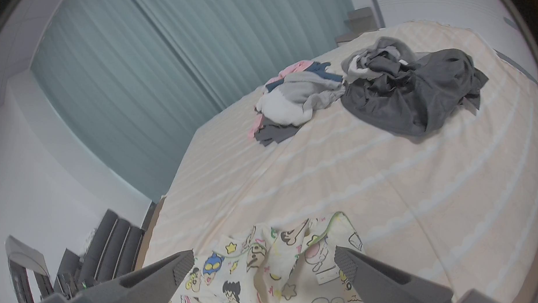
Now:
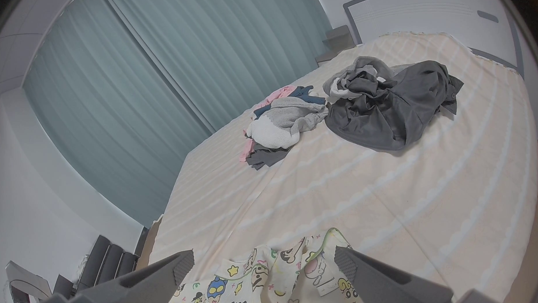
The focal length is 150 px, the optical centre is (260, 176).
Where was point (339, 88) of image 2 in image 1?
[358, 66]
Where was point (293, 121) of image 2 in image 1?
[306, 97]
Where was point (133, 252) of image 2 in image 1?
[140, 226]
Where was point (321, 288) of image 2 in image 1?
[321, 275]
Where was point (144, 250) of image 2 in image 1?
[150, 224]
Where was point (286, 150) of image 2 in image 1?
[296, 127]
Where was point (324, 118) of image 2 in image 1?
[340, 97]
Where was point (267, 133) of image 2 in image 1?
[278, 108]
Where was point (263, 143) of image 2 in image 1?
[272, 118]
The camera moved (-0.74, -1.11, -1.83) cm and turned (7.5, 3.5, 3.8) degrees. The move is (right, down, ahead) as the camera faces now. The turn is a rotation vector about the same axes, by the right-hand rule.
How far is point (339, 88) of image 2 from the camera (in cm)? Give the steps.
In image 1: (358, 66)
Lens distortion: too large to triangulate
Depth: about 42.3 cm
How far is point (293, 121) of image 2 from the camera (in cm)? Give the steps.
In image 1: (306, 97)
Lens distortion: too large to triangulate
Depth: about 43.4 cm
